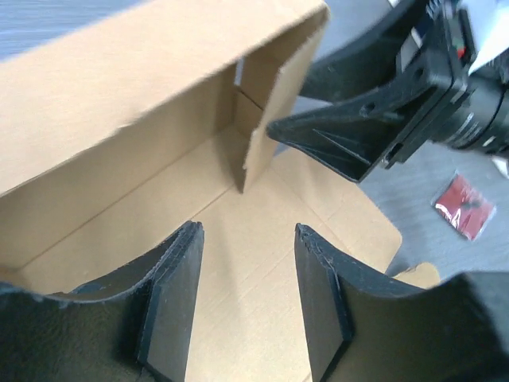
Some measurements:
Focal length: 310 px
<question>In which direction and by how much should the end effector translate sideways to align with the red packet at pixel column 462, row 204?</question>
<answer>262 mm to the right</answer>
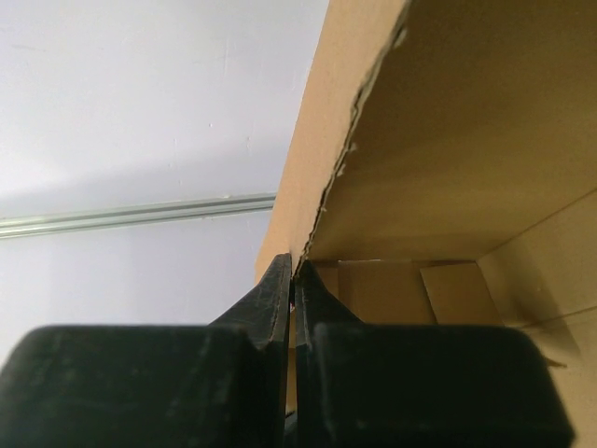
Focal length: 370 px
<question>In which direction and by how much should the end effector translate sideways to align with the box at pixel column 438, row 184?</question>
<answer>75 mm to the right</answer>
